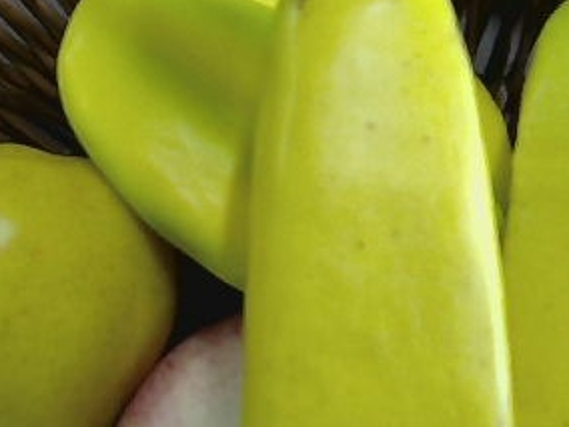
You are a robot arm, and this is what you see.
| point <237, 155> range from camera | 6.2 in |
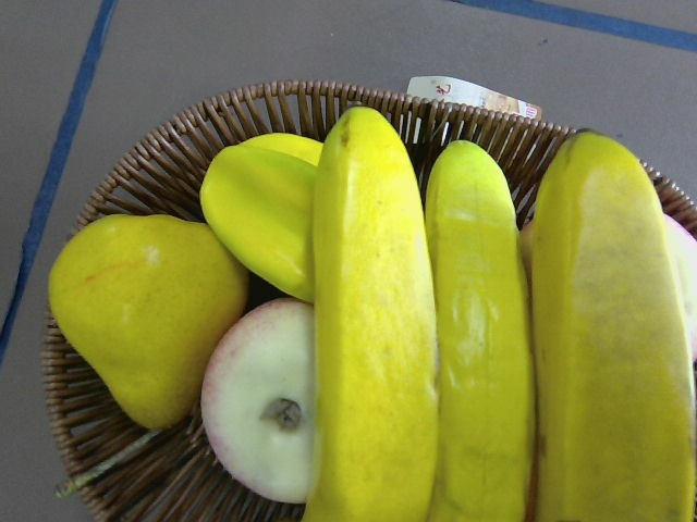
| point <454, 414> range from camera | 5.7 in |
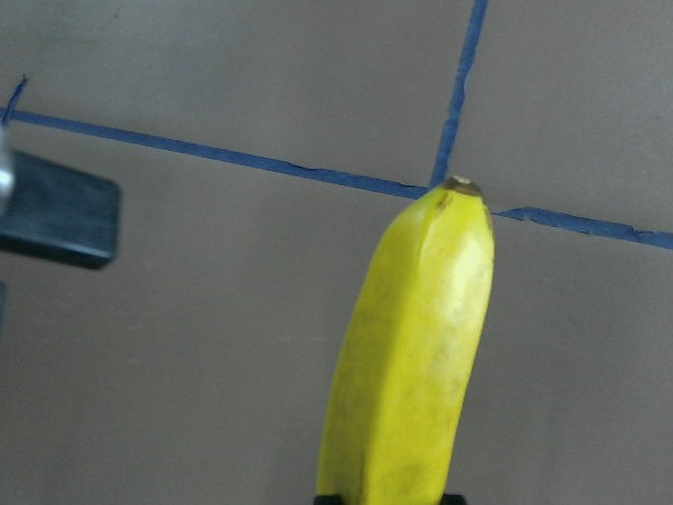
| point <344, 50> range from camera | 15.6 in |
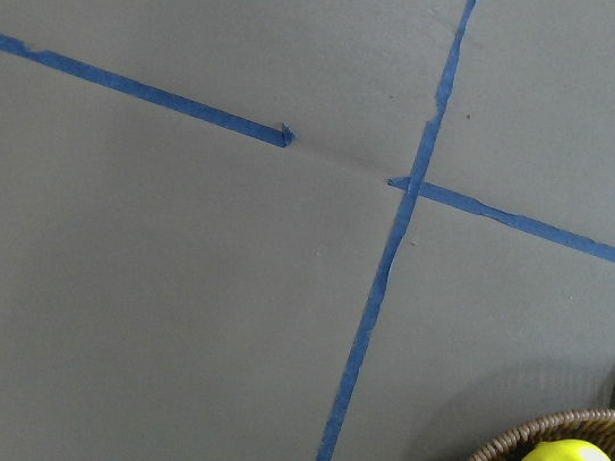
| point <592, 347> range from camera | 14.4 in |
